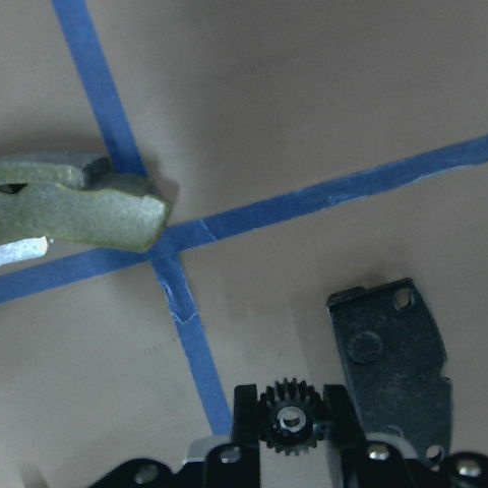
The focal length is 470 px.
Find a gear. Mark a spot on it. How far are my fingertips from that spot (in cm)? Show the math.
Where the fingertips would meet: pixel (289, 414), depth ≈ 16.0 cm
Gear: pixel (292, 407), depth ≈ 14.6 cm
Ahead = object depth − fingertip depth = 14.6 − 16.0 = -1.4 cm
Right of the fingertips ≈ 0.0 cm
Down from the fingertips ≈ -0.8 cm
Straight-line distance = √(ahead² + right² + down²) = √((-1.4)² + 0.0² + (-0.8)²) = 1.6 cm
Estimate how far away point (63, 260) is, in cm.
17.1
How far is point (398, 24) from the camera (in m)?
0.159
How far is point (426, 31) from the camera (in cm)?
16.0
